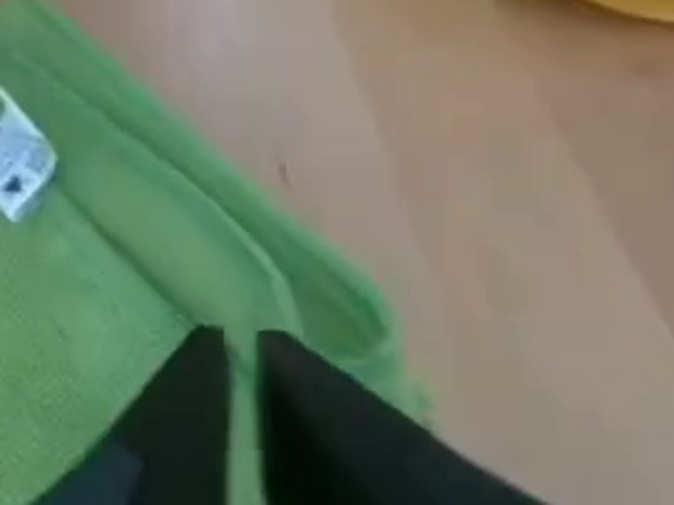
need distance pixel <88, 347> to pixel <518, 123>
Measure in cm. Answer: 12.6 centimetres
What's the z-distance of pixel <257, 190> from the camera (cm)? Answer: 18.9 centimetres
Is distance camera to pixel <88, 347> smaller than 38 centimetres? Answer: yes
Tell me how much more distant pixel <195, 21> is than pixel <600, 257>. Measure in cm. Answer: 3.4 centimetres
